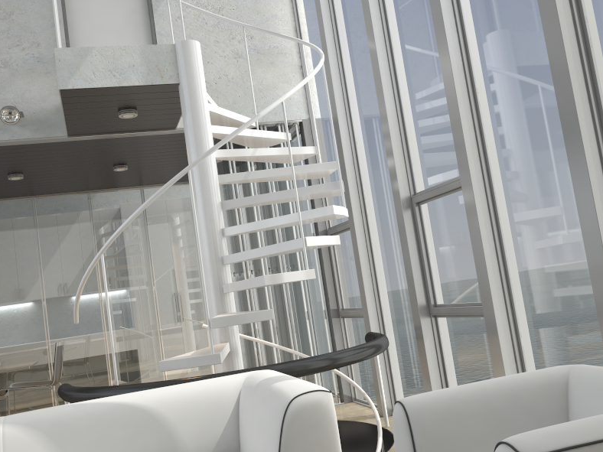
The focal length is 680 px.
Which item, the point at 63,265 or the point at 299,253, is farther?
the point at 63,265

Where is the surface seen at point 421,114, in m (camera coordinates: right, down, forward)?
(0.79, -0.74, 4.50)

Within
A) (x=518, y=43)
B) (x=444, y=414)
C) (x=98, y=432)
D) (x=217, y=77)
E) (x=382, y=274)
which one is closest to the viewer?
(x=444, y=414)

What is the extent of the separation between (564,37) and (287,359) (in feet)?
13.7

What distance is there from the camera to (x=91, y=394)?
3.90m

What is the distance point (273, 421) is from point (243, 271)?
3598mm

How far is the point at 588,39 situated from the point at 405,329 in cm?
269

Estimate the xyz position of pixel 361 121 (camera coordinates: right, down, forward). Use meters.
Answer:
(0.48, -0.84, 5.45)

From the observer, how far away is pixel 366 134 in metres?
5.40

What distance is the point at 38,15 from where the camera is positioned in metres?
5.94

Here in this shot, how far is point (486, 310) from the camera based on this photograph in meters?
3.81

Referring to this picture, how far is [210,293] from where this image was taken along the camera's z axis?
4770mm

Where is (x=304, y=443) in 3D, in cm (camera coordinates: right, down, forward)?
(1, 82, 257)

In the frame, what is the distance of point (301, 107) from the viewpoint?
6530 mm

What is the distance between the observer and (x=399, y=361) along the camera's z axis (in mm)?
5270

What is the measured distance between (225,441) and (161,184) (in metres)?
6.02

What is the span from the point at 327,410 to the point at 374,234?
296 cm

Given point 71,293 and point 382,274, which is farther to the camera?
point 71,293

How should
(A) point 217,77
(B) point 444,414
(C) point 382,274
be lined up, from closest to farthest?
(B) point 444,414 → (C) point 382,274 → (A) point 217,77

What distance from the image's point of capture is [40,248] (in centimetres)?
831

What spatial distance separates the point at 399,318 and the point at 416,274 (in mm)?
676

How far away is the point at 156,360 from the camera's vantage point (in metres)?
8.52

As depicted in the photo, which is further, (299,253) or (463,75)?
(299,253)
